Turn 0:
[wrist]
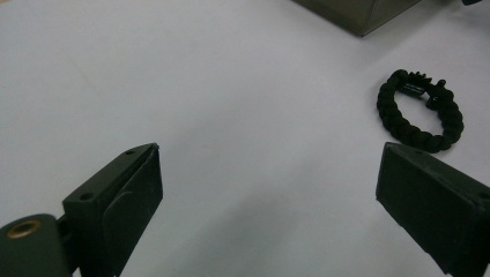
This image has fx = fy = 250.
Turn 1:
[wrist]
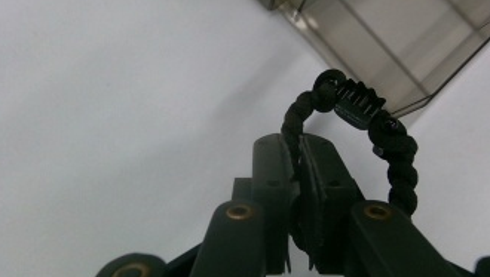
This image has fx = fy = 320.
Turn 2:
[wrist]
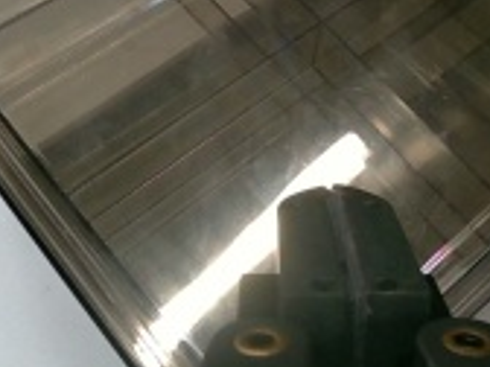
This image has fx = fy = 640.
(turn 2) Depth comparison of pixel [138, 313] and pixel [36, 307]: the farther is pixel [36, 307].
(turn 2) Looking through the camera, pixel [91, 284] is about 4.4 inches away.
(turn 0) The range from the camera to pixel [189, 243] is 5.3 inches.
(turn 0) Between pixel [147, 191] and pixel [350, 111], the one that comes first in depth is pixel [147, 191].
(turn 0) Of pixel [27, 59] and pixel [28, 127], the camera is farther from pixel [27, 59].
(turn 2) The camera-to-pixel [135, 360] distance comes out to 4.2 inches.
